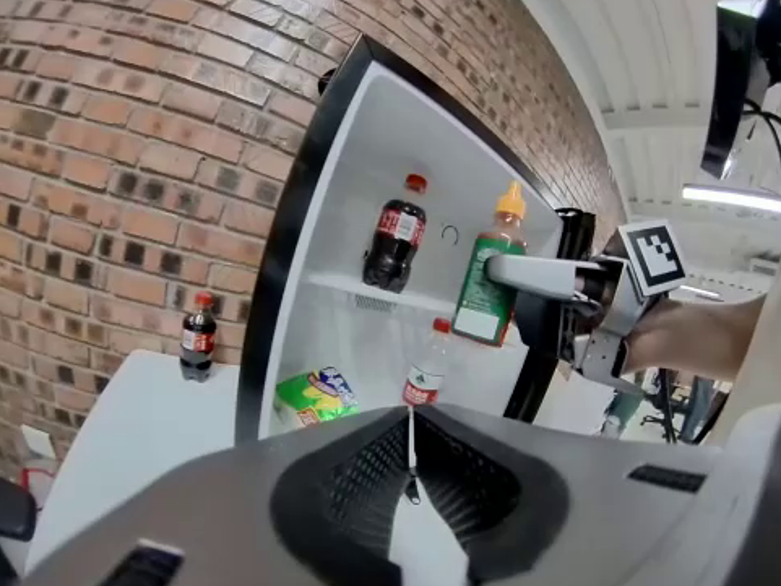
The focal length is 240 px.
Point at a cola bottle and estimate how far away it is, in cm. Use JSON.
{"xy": [395, 234], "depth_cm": 30.2}
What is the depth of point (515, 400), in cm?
37.9
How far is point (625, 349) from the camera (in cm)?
16.5
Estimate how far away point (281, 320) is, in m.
0.18
